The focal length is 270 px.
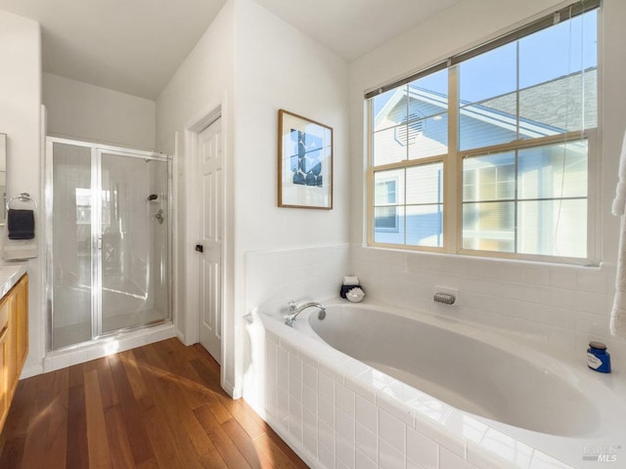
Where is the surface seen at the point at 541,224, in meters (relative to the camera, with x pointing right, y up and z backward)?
(1.32, 0.06, -1.54)

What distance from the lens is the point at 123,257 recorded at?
2.74m

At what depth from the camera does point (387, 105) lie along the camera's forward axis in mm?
2248

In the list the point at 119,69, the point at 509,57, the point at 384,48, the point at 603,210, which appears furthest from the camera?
the point at 119,69

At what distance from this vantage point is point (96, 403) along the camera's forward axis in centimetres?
164

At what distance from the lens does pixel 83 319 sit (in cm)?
247

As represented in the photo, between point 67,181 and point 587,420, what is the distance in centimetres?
374

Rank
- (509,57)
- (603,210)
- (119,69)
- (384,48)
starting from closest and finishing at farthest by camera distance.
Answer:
(603,210) → (509,57) → (384,48) → (119,69)

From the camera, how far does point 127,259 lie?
277 centimetres

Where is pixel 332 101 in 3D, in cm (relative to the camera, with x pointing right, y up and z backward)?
(16, 113, -226)

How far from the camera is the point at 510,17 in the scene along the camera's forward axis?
1.55 metres

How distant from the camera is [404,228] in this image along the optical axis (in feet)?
7.04

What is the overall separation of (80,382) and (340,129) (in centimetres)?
273

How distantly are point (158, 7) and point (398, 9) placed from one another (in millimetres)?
1628

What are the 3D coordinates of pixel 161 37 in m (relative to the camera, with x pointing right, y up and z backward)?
(-1.20, 1.56, -2.12)

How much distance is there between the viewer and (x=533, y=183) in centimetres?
156

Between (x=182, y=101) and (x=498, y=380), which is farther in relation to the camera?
(x=182, y=101)

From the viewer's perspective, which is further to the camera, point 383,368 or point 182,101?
point 182,101

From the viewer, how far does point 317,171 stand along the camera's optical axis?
2127mm

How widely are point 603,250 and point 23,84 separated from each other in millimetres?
3692

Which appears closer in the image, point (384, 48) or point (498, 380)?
point (498, 380)

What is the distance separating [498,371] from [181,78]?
3300mm

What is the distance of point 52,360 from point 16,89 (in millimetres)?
1960
